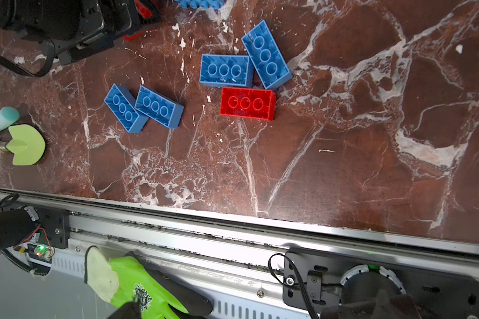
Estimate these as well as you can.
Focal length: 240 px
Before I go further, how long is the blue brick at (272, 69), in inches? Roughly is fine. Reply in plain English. The longest visible dimension of the blue brick at (272, 69) is 3 inches.
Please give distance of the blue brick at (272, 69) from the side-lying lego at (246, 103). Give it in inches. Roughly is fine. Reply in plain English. From the blue brick at (272, 69) to the side-lying lego at (246, 103) it is 2 inches.
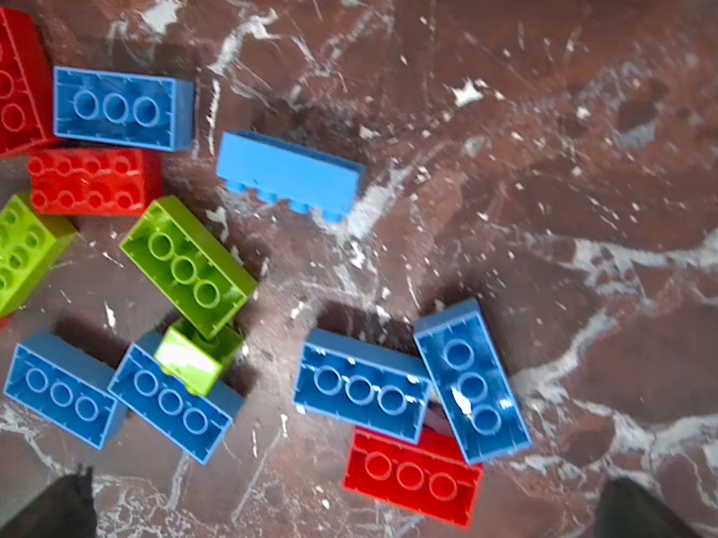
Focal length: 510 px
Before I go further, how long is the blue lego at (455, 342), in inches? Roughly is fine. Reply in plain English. The longest visible dimension of the blue lego at (455, 342) is 3 inches.
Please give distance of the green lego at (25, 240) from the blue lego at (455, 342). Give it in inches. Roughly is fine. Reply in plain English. From the green lego at (25, 240) to the blue lego at (455, 342) it is 9 inches.
